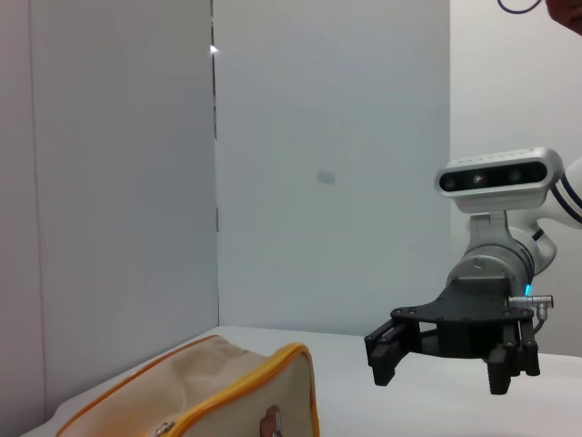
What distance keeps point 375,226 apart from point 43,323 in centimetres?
52.2

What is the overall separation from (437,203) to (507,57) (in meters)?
0.600

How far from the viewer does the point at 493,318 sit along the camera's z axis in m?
0.348

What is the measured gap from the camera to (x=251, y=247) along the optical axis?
1.005 meters

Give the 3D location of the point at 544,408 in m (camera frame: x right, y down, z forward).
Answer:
(0.282, 0.204, 0.609)

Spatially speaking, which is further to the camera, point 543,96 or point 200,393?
point 543,96

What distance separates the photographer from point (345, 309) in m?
0.951

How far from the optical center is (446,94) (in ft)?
2.847

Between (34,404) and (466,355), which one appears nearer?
(466,355)

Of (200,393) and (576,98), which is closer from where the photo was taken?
(200,393)

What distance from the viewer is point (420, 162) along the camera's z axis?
2.918 feet

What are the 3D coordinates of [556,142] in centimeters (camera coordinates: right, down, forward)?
(61.8, -17.9, 127.2)

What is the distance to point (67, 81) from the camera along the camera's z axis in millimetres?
675

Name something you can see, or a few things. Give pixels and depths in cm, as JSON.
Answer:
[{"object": "bag", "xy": [182, 391], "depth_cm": 34.8}]

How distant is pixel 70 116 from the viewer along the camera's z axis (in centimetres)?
68.2

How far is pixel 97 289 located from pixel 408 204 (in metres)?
0.492

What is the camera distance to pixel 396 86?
89.3cm

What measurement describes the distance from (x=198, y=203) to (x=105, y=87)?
0.919ft
